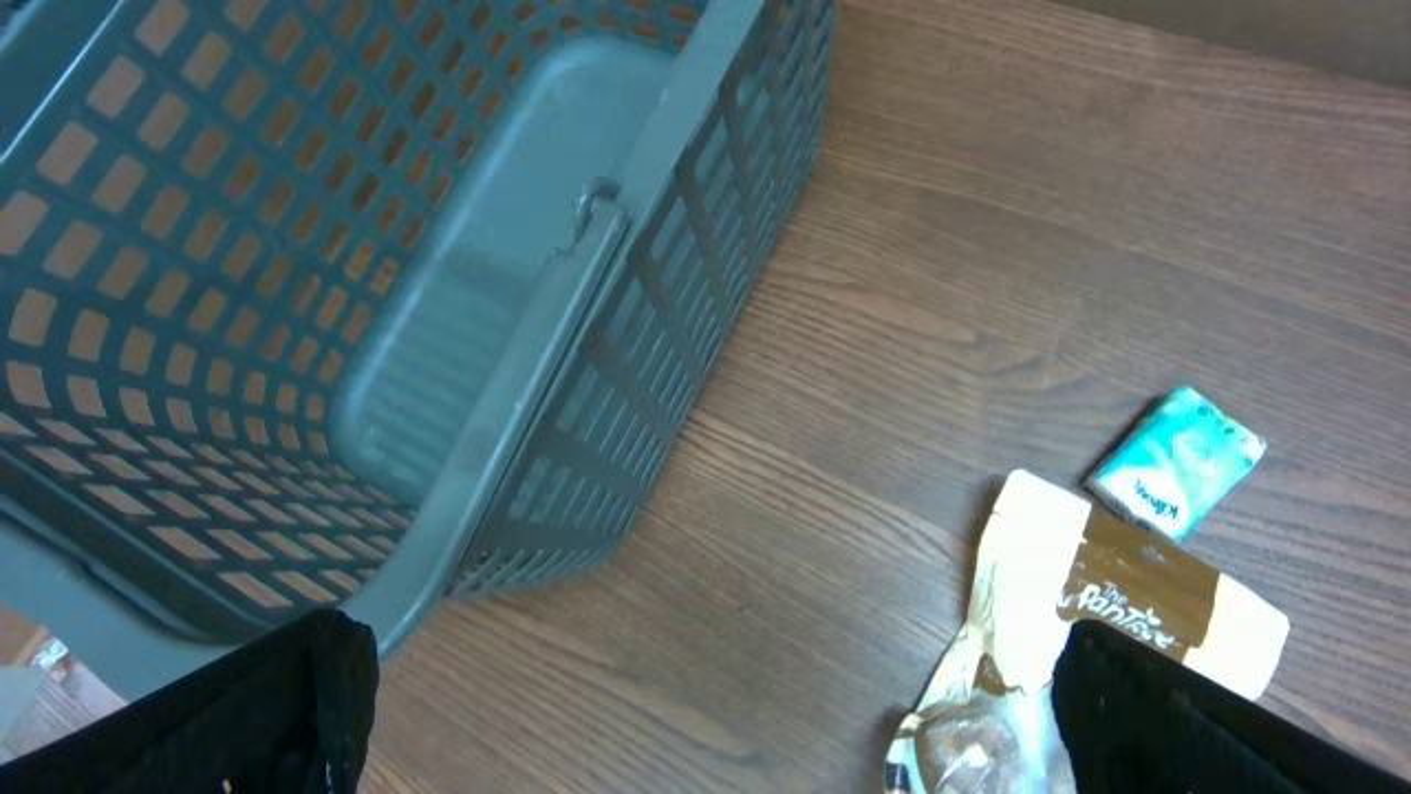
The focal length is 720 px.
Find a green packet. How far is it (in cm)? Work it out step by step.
Location: (1187, 453)
Edges: (1128, 517), (1224, 414)
Size in the image = sqrt((1224 - 1128)**2 + (517 - 414)**2) = 141 px
True size ~ 7.7 cm
Depth = focal length * true size / size in the image = 720 * 7.7 / 141 = 39.3 cm
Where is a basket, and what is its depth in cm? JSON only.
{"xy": [389, 221], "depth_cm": 46.8}
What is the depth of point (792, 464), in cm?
44.6
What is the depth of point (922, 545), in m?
0.419
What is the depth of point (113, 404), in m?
0.340
